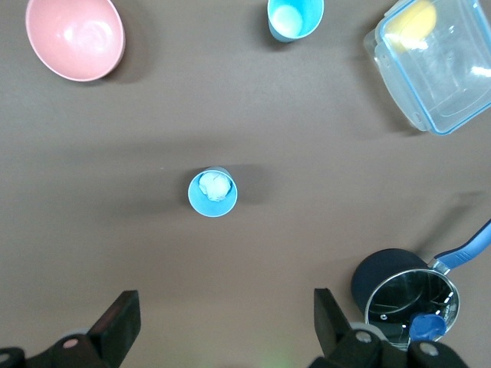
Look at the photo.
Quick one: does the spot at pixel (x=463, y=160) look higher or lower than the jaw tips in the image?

higher

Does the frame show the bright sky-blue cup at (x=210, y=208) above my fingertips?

yes

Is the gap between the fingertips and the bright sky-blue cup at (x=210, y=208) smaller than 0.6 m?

yes

